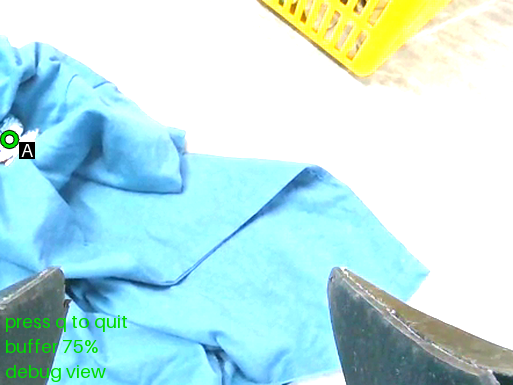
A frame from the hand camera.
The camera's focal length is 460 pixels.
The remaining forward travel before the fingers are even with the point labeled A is nineteen centimetres.
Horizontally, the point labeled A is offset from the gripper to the left.
